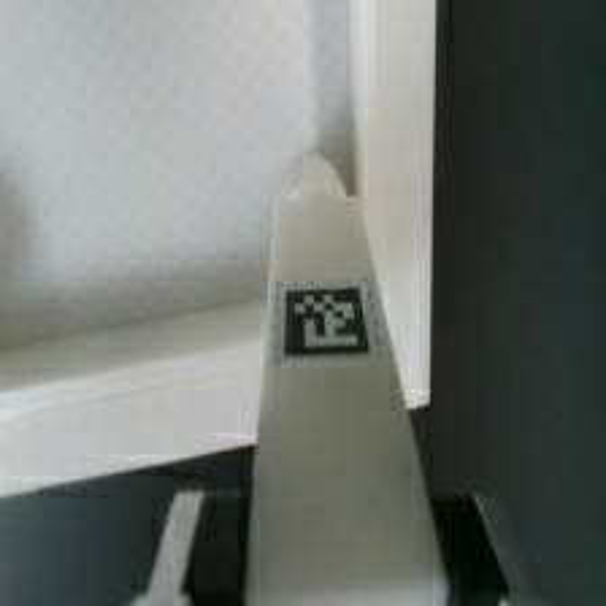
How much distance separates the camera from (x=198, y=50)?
178 mm

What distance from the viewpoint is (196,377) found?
0.601 feet

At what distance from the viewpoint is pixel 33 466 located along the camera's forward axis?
0.186 m

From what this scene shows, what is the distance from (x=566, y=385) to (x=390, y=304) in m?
0.114

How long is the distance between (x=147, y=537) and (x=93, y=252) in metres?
0.093

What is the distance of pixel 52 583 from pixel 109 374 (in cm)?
10.5

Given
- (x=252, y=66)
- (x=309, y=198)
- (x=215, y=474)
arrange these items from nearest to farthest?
(x=309, y=198) → (x=252, y=66) → (x=215, y=474)

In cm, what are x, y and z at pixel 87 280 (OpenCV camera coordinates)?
(-10.1, -0.5, 19.7)

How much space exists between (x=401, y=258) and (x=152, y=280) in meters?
0.113

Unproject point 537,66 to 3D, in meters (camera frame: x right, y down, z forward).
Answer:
(0.101, -0.057, 0.188)

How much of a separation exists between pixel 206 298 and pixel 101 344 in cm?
4.8

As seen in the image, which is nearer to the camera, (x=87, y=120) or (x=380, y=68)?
(x=380, y=68)

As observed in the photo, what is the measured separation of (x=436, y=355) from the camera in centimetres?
21.7

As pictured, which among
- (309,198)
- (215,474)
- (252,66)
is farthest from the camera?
(215,474)

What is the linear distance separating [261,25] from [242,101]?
1.9 cm

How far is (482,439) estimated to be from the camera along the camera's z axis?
22.9 cm

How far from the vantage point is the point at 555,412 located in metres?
0.228

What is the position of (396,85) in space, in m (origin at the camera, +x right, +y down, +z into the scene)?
(0.033, -0.045, 0.159)

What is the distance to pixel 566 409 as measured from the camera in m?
0.228

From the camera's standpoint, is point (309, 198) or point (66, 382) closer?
point (309, 198)

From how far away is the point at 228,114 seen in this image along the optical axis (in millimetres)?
185

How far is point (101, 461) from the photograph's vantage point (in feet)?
0.611

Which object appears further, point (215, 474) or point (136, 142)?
point (215, 474)
